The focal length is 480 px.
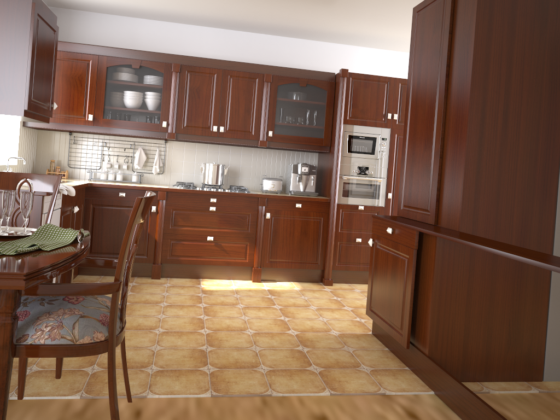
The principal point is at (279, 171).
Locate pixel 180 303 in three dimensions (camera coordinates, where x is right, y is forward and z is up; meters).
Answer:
(-0.74, 3.59, -0.98)

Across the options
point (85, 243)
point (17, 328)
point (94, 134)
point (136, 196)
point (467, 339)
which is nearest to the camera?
point (17, 328)

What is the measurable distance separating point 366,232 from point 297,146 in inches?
41.9

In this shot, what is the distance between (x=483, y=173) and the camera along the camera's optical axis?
2.56 meters

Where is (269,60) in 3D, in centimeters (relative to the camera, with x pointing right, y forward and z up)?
(-11, 505, 115)

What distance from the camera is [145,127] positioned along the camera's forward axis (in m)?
4.38

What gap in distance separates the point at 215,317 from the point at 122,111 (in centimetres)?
209

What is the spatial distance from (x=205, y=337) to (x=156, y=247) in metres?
1.54

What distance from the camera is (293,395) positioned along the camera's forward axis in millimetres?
2277

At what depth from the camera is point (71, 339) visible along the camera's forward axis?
1.38 m

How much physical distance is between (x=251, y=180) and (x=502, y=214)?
2.87 m

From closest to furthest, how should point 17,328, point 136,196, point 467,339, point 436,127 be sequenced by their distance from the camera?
1. point 17,328
2. point 467,339
3. point 436,127
4. point 136,196

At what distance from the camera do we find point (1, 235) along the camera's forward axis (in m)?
1.59

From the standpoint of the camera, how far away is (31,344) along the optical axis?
1.36 metres

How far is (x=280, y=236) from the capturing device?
4510mm

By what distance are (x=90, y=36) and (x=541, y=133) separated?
4040mm

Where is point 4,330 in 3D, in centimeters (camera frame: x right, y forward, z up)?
(-69, 120, -39)

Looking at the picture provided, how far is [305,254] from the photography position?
179 inches

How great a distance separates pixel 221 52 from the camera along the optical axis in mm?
4957

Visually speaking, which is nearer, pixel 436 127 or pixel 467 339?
pixel 467 339

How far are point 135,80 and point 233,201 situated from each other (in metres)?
1.41

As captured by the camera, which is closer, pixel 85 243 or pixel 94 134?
pixel 85 243

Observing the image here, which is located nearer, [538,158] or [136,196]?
[538,158]
